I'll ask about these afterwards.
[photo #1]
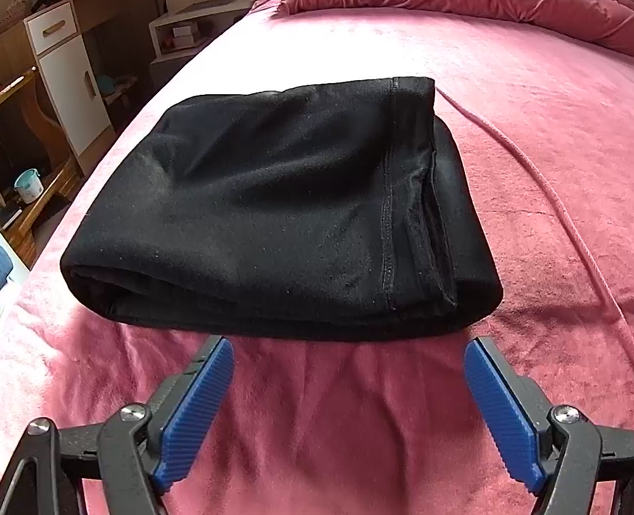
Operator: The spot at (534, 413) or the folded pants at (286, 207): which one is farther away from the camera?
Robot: The folded pants at (286, 207).
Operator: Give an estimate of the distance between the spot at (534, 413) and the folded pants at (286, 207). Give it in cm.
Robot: ~20.0 cm.
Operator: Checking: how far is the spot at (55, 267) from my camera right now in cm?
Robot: ~32.7 cm.
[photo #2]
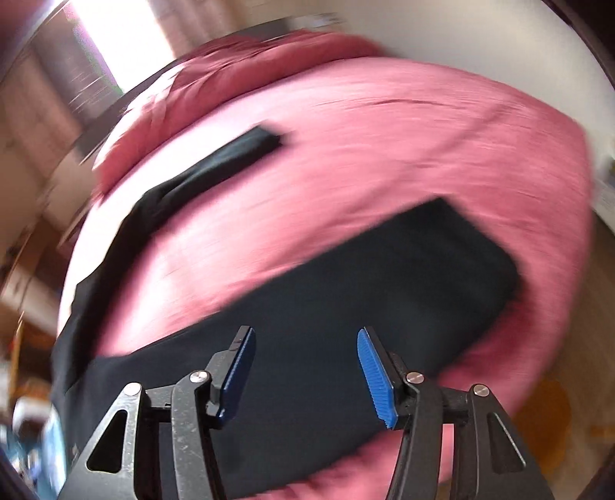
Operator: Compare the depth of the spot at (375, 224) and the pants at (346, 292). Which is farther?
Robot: The spot at (375, 224).
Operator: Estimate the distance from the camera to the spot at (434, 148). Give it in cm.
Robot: ~30.8 cm.
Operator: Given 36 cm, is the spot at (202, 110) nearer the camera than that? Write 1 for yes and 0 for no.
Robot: 0
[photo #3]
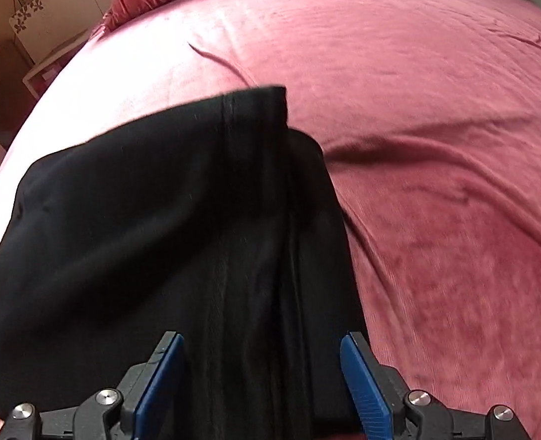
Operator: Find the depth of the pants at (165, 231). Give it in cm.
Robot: ~15.9 cm.
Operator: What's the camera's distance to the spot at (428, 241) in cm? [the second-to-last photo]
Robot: ~22.7 cm.
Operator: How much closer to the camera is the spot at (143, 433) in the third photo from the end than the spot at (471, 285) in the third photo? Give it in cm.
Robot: 7.8 cm.
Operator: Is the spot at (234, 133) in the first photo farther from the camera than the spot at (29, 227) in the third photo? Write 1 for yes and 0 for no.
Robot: 1
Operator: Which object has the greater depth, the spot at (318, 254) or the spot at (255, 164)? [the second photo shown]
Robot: The spot at (255, 164).
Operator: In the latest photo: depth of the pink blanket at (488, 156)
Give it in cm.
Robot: ~19.5 cm.
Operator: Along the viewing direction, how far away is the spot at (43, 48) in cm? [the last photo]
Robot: ~129.7 cm.
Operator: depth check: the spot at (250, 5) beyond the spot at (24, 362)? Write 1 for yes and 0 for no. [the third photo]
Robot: 1
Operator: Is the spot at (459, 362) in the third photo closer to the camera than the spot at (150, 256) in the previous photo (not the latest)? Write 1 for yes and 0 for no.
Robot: 1
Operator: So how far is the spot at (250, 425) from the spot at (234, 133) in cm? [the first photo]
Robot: ~22.2 cm.
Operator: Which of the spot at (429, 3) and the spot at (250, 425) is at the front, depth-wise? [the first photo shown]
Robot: The spot at (250, 425).
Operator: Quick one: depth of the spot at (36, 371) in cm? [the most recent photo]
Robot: ~13.4 cm.
